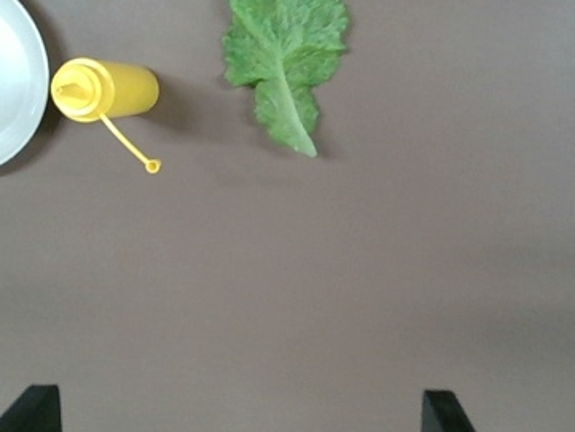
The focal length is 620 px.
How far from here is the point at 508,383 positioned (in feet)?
2.088

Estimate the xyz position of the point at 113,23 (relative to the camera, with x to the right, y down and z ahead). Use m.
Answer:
(-0.168, -0.186, 0.584)

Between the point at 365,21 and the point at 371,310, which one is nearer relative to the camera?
the point at 365,21

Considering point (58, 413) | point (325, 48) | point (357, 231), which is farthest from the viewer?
point (357, 231)

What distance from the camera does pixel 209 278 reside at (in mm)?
633

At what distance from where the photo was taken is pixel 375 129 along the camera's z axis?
59.2cm

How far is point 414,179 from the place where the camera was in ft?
1.966

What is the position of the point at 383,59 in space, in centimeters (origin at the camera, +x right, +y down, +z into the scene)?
(9.1, -14.8, 57.8)

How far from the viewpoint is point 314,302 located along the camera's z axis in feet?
2.071

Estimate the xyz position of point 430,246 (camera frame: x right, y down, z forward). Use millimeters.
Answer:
(141, 29, 612)

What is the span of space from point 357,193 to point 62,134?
298mm

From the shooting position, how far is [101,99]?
454mm

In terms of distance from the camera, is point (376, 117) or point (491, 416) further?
point (491, 416)

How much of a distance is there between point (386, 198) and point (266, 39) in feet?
0.627

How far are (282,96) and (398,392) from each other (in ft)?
1.069

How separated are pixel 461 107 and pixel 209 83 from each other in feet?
0.796

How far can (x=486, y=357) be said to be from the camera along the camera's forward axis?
2.073 ft

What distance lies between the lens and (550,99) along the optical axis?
57.5cm

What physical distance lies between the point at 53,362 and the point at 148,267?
0.500 ft

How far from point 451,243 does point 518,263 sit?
6.9 centimetres

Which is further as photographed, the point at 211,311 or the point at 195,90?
the point at 211,311

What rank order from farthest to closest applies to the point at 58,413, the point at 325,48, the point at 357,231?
1. the point at 357,231
2. the point at 325,48
3. the point at 58,413

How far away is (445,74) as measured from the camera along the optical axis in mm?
577
